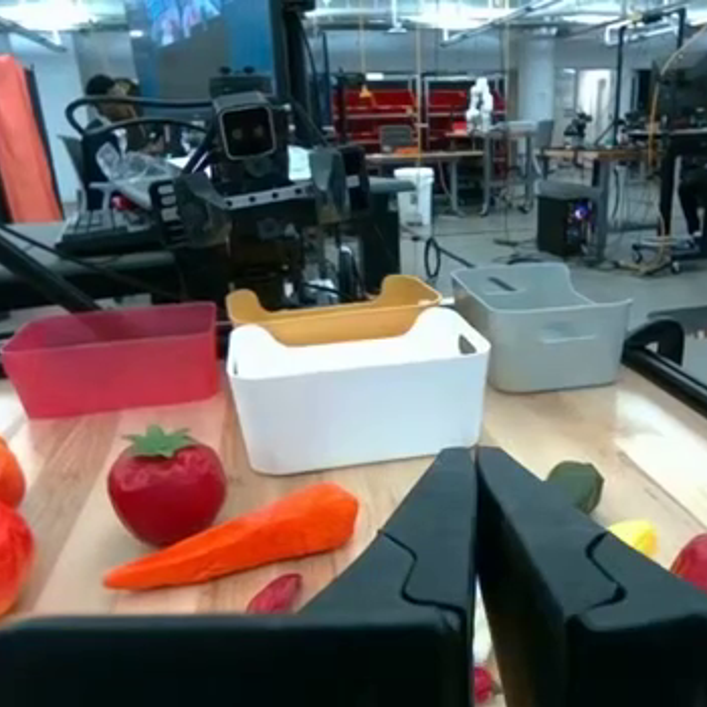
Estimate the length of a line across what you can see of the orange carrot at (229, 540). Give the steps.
Real size ≈ 13.6 cm
Edge pixels: (112, 569), (355, 509)
Size in the image = √((355 - 112)² + (569 - 509)²) = 250 px
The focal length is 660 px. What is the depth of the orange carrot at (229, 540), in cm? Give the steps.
Distance = focal length · real size / size in the image = 660 · 13.6 / 250 = 35.9 cm
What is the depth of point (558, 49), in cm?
502.5
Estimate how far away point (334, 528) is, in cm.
38.7
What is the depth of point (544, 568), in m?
0.067
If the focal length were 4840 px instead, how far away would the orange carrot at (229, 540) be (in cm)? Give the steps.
Distance = focal length · real size / size in the image = 4840 · 13.6 / 250 = 263.3 cm
